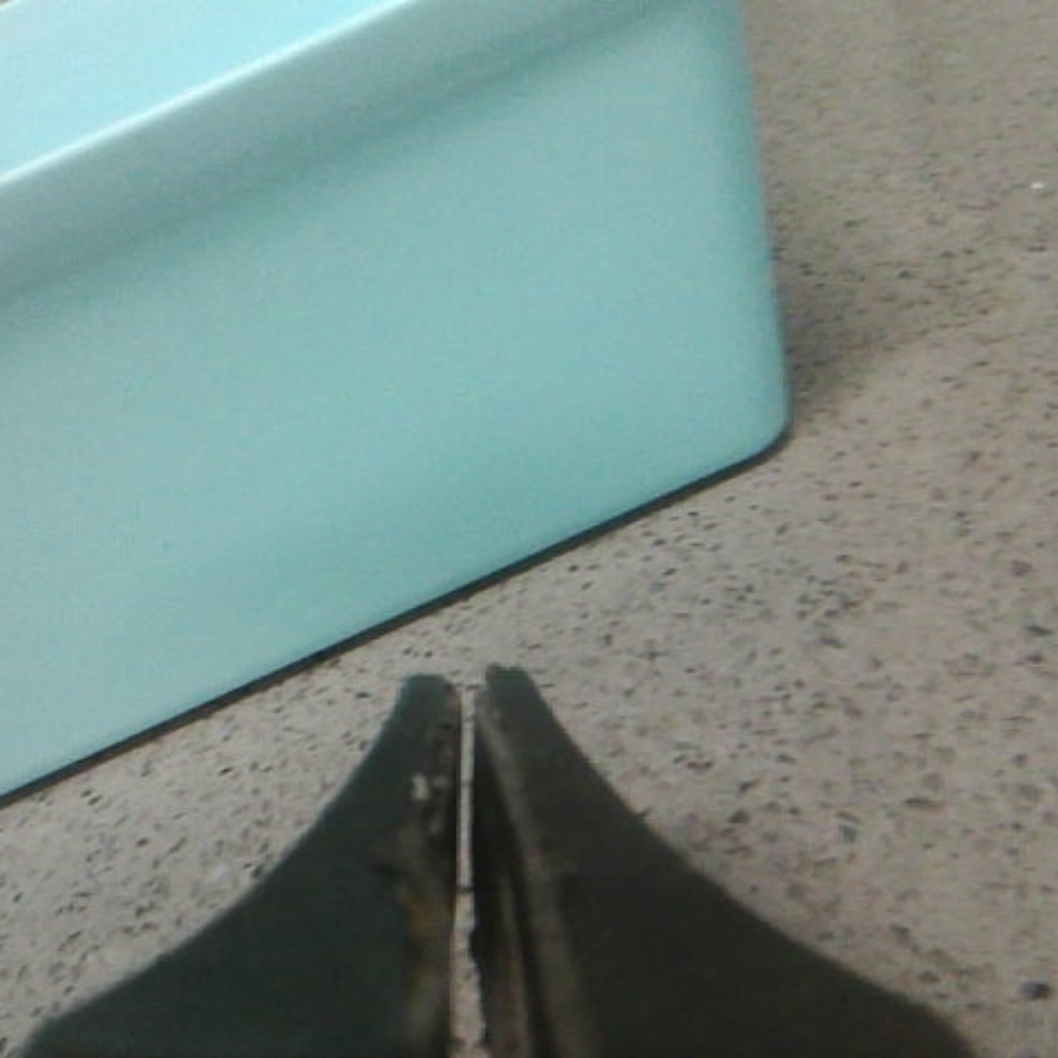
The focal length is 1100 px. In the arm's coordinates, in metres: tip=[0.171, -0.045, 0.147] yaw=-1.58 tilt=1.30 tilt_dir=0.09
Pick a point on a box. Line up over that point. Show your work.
Box: at (235, 426)
Where the gripper would land: (555, 1023)
Offset right in the image ≈ -0.034 m
Offset up in the image ≈ 0.072 m
Image right, in the arm's axes = (cos(yaw), sin(yaw)) = (cos(-1.58), sin(-1.58)) = (-0.009, -1.000)
Image up, in the arm's axes = (-sin(yaw), cos(yaw)) = (1.000, -0.009)
Move = offset right × image right + offset up × image up = -0.034 × (-0.009, -1.000) + 0.072 × (1.000, -0.009) = (0.072, 0.033) m
New position = tip + move = (0.171, -0.045) + (0.072, 0.033) = (0.243, -0.012) m
Distance to move = √(0.072² + 0.033²) = 0.079 m
Already lined up (within 0.02 m)? 0.079 ≥ 0.02, so no
